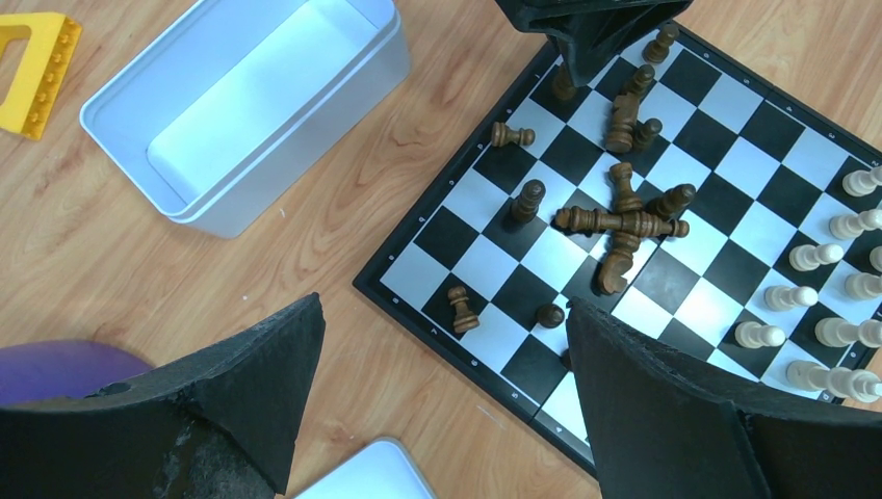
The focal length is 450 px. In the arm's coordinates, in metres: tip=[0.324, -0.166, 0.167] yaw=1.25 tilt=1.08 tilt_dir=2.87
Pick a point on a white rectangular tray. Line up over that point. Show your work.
White rectangular tray: at (231, 104)
Going straight down, the gripper lands at: (463, 320)
Offset right in the picture ≈ -0.173 m
Offset up in the picture ≈ 0.158 m
Picture right, in the arm's axes = (cos(yaw), sin(yaw)) = (cos(1.25), sin(1.25)) = (0.315, 0.949)
Picture up, in the arm's axes = (-sin(yaw), cos(yaw)) = (-0.949, 0.315)
Move = offset right × picture right + offset up × picture up = -0.173 × (0.315, 0.949) + 0.158 × (-0.949, 0.315) = (-0.204, -0.114) m
Goal = tip + move = (0.324, -0.166) + (-0.204, -0.114) = (0.120, -0.280) m
Length of the move = √((-0.204)² + (-0.114)²) = 0.234 m
Lined up to begin with (within 0.02 m)? 0.234 ≥ 0.02, so no
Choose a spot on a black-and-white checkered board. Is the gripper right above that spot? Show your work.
Black-and-white checkered board: at (745, 145)
Going straight down, the gripper lands at: (463, 320)
Offset right in the picture ≈ 0.186 m
Offset up in the picture ≈ 0.117 m
Picture right, in the arm's axes = (cos(yaw), sin(yaw)) = (cos(1.25), sin(1.25)) = (0.315, 0.949)
Picture up, in the arm's axes = (-sin(yaw), cos(yaw)) = (-0.949, 0.315)
Move = offset right × picture right + offset up × picture up = 0.186 × (0.315, 0.949) + 0.117 × (-0.949, 0.315) = (-0.052, 0.213) m
Goal = tip + move = (0.324, -0.166) + (-0.052, 0.213) = (0.272, 0.047) m
Length of the move = √((-0.052)² + 0.213²) = 0.219 m
Lined up (within 0.02 m)? 0.219 ≥ 0.02, so no
